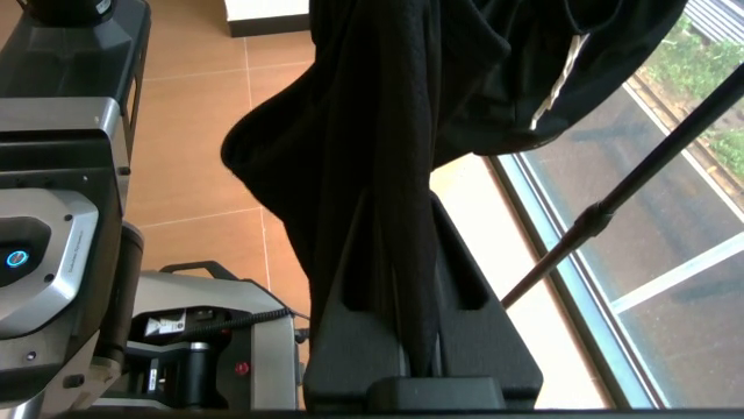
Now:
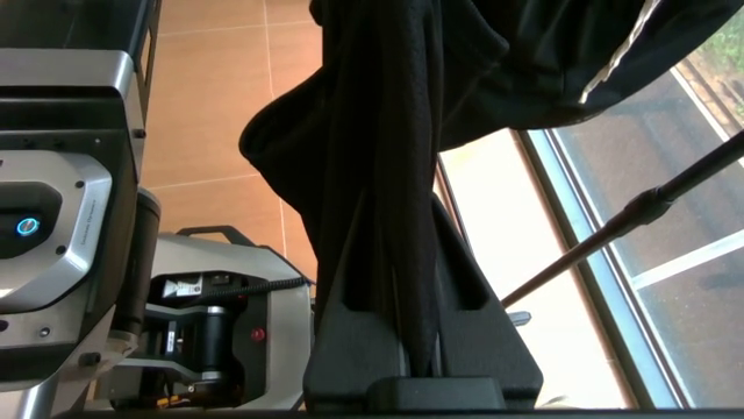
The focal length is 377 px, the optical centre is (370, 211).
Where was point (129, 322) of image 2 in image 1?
[112, 350]
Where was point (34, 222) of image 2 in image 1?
[23, 255]
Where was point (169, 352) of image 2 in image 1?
[151, 390]
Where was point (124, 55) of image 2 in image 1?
[112, 101]
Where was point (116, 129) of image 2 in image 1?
[103, 167]
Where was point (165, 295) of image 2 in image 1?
[148, 333]
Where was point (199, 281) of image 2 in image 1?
[182, 317]
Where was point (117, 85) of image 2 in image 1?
[105, 128]
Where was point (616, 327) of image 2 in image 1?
[596, 344]
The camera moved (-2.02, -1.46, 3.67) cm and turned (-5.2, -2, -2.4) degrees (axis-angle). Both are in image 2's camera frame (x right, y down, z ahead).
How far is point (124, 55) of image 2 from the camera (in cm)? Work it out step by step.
Match in image 1: (112, 101)
Lens distortion: small
With the camera's turn undone = (112, 101) rotated by (5.2, 2, 2.4) degrees = (129, 55)
Disparity in x = 129 − 124 = 5 px, too small to triangulate
Depth ≈ 37.4 cm
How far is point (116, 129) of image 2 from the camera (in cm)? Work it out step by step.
Match in image 1: (103, 167)
Lens distortion: small
With the camera's turn undone = (103, 167) rotated by (5.2, 2, 2.4) degrees = (121, 122)
Disparity in y = 122 − 129 = -7 px, too small to triangulate
Depth ≈ 36.8 cm
